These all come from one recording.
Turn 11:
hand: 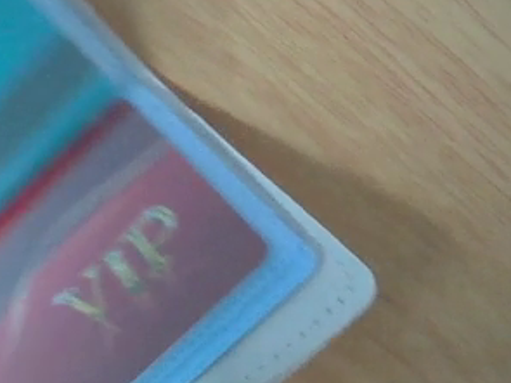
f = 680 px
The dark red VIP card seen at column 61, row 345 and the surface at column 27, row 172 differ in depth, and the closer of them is the dark red VIP card seen at column 61, row 345.
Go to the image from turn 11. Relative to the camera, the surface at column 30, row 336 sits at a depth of 12.5 cm.
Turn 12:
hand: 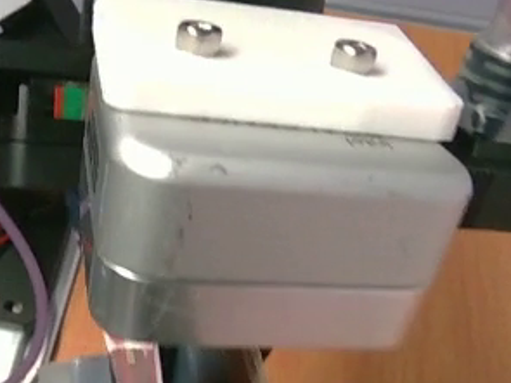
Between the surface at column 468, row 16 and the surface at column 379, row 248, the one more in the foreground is the surface at column 379, row 248.
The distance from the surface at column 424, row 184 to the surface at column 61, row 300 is 36.2 cm.
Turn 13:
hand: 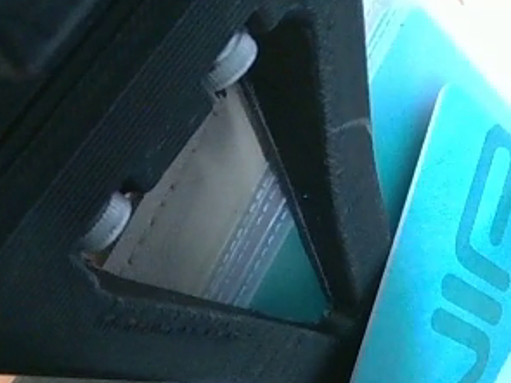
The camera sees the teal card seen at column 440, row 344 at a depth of 10.8 cm.
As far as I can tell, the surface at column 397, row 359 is 10.3 cm from the camera.
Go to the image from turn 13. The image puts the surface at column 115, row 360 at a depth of 6.9 cm.
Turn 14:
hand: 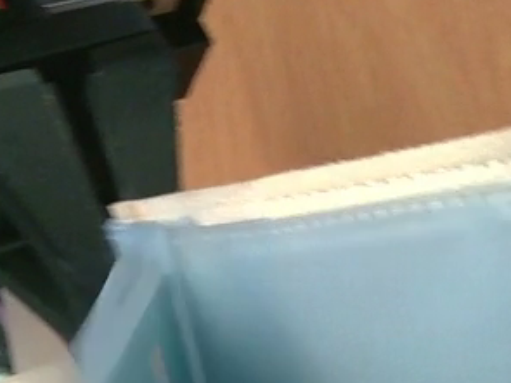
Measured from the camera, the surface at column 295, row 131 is 49.6 cm away.
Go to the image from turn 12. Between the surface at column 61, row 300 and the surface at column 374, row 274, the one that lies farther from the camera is the surface at column 61, row 300.
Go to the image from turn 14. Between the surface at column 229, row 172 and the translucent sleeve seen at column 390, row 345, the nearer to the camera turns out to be the translucent sleeve seen at column 390, row 345.
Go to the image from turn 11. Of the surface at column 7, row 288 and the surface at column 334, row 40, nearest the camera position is the surface at column 7, row 288.
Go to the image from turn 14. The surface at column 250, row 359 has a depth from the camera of 10.4 cm.
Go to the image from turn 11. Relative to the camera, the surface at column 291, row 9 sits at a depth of 15.8 cm.
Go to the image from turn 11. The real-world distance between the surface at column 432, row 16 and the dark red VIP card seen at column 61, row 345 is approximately 10.6 cm.
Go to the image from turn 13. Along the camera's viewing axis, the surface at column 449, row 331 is 10.9 cm out.
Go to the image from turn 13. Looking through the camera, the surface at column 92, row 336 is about 6.5 cm away.
